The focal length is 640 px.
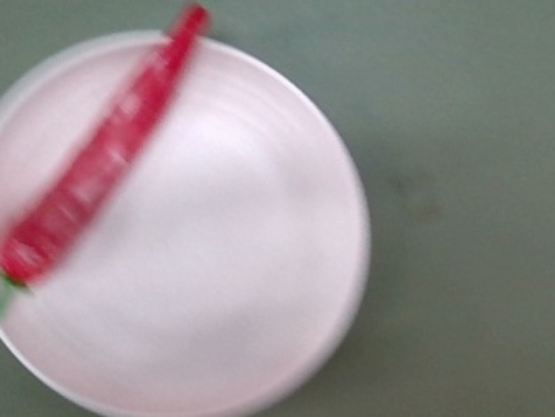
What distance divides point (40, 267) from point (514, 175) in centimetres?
25.9

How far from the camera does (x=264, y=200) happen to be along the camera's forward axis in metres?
0.345

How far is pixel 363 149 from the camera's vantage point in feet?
1.157

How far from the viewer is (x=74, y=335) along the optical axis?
34.8 cm

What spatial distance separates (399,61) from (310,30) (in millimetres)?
50

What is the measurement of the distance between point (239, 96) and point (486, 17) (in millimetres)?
140

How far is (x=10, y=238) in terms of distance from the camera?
0.318m

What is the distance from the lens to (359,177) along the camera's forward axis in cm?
35.4

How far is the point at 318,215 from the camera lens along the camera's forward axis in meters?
0.342

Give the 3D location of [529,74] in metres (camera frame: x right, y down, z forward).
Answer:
(0.139, -0.074, 0.352)

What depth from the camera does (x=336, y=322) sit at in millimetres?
336

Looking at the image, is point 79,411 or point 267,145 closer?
point 267,145

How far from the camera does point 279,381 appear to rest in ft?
1.114

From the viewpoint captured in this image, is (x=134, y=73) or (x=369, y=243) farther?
(x=369, y=243)

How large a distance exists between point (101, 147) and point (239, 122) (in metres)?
0.070

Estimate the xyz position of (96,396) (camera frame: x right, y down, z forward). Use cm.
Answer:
(-9.7, 10.0, 33.9)

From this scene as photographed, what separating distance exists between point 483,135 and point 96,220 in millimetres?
215

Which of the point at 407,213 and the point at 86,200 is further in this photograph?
the point at 407,213

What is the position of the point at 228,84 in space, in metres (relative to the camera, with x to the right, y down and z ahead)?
(-0.024, -0.061, 0.333)

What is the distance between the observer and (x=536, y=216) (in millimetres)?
361

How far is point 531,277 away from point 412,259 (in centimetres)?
7.4
